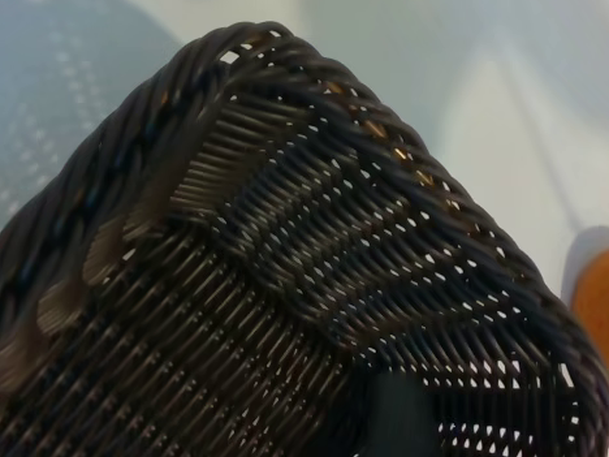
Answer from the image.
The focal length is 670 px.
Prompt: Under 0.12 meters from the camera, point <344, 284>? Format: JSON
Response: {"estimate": false}

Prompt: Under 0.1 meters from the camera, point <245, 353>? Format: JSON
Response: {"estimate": false}

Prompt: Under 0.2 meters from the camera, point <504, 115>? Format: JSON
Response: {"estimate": false}

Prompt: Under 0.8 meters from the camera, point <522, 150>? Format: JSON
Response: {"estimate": true}

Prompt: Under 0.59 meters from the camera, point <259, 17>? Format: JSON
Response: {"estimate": true}

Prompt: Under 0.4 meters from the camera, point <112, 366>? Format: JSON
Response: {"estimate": true}

